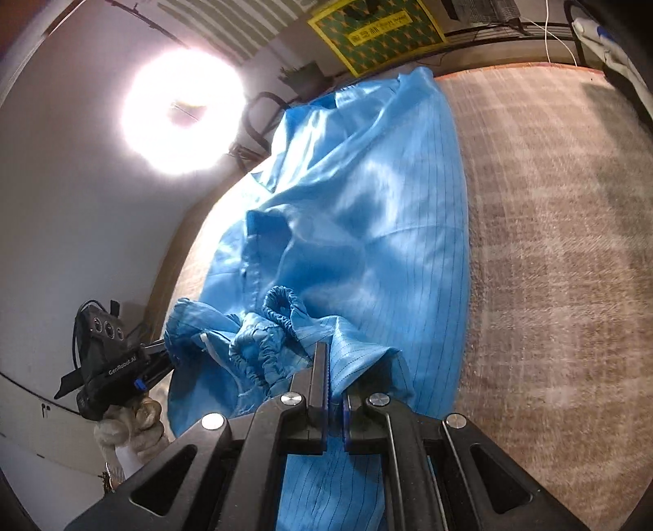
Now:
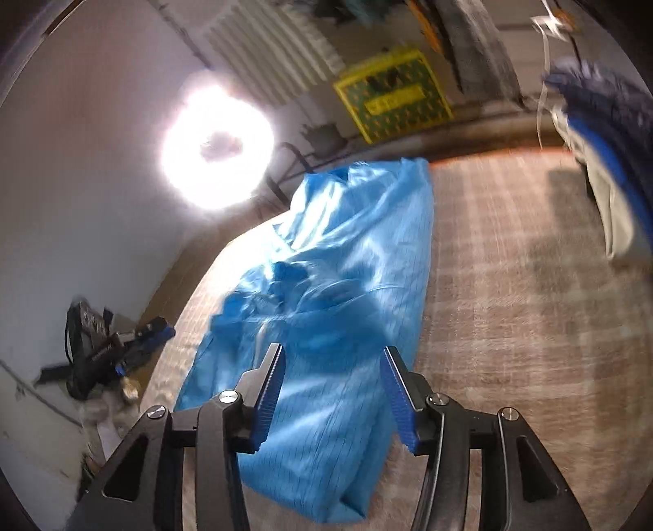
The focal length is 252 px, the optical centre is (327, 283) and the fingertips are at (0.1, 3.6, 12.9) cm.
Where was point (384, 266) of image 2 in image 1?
[399, 197]
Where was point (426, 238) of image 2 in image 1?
[453, 153]
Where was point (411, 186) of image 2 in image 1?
[417, 94]
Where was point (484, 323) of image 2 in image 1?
[562, 280]
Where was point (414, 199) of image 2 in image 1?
[425, 108]
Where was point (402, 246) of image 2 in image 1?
[421, 164]
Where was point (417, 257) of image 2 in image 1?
[447, 178]
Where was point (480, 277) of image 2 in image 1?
[542, 206]
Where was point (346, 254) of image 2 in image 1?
[340, 187]
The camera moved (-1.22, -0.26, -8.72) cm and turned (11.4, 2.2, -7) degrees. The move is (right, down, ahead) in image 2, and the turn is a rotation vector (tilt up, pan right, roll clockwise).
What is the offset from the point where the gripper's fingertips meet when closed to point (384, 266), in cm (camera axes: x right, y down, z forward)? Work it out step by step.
Match in image 1: (399, 197)
Lens distortion: small
Without the rotation = (399, 197) rotated by (-11.4, -2.2, 7) degrees = (392, 259)
Shift in x = 392 - 384 = 8 px, too small to triangulate
Estimated depth ≈ 25.0 cm
Right of the camera = (x - centre x) · depth / focal length = (384 - 327) · 25.0 / 252 = 5.7 cm
Down from the camera = (y - centre y) · depth / focal length = (266 - 283) · 25.0 / 252 = -1.7 cm
Offset = (right, down, depth) - fingertips = (5.7, -1.7, 25.0) - (0.1, 3.6, 12.9) = (5.6, -5.3, 12.1) cm
If I closed now, would that point be between the fingertips? no
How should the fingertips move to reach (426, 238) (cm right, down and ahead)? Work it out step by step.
Match in image 1: (453, 153)
Lens distortion: too large to triangulate
Estimated depth ≈ 24.3 cm
Right of the camera ≈ 10.2 cm
Down from the camera ≈ -4.6 cm
Offset = (right, down, depth) - fingertips = (10.2, -4.6, 24.3) - (0.1, 3.6, 12.9) = (10.1, -8.2, 11.4) cm
If I closed now, would that point be between the fingertips? no
